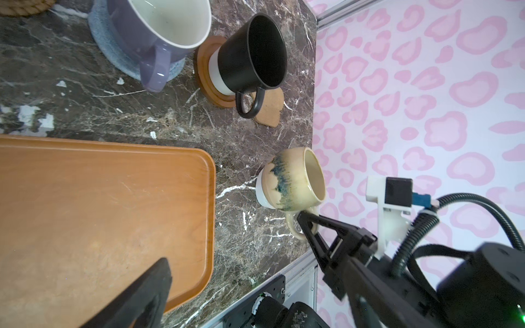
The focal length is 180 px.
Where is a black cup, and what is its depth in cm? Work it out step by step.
Location: (254, 46)
Opposite edges: (229, 88), (283, 39)
Span in pixels = √((283 - 229)² + (88 - 39)²) = 73 px
Actual span ≈ 10.7 cm
Depth = focal length × actual span / span in pixels = 180 × 10.7 / 73 = 26.4 cm
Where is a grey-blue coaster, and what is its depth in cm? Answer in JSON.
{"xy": [117, 57], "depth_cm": 21.6}
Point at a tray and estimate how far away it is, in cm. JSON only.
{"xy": [104, 206], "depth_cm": 21.5}
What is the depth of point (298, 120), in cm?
52.8
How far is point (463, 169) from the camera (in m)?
0.430
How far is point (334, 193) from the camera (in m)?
0.629
